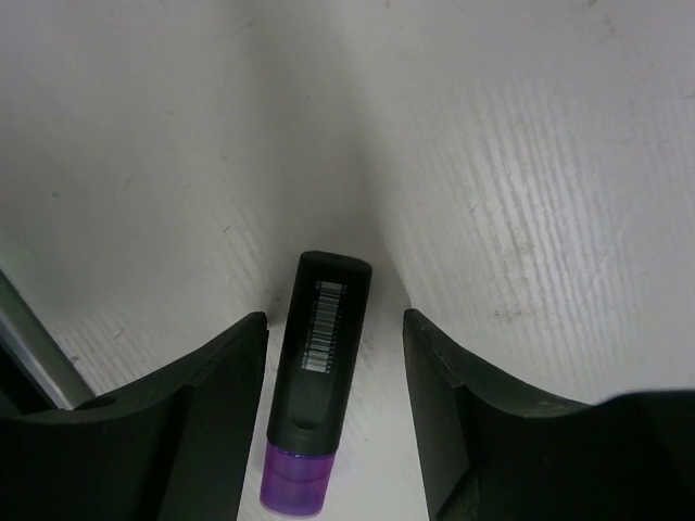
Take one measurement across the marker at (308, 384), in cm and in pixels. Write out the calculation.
Real size ≈ 2.5 cm
Endpoints: (277, 378), (348, 392)
Size in pixels = √((348 − 277)² + (392 − 378)²) = 72 px
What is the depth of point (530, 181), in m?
0.132
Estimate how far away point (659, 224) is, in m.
0.135
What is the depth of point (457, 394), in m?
0.076
